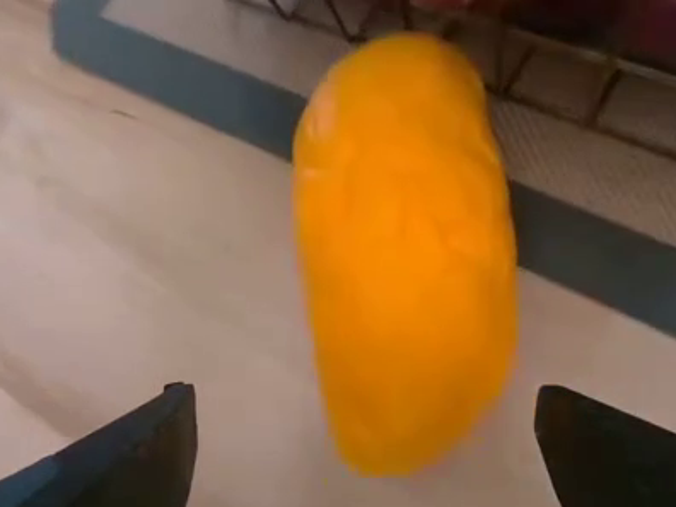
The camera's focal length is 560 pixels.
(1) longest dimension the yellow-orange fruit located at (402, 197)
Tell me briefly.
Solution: The physical length of the yellow-orange fruit located at (402, 197) comes to roughly 108 mm.
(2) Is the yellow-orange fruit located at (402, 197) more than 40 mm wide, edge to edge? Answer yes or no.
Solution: Yes
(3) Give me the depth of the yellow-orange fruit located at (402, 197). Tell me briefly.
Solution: The depth of the yellow-orange fruit located at (402, 197) is 126 mm.
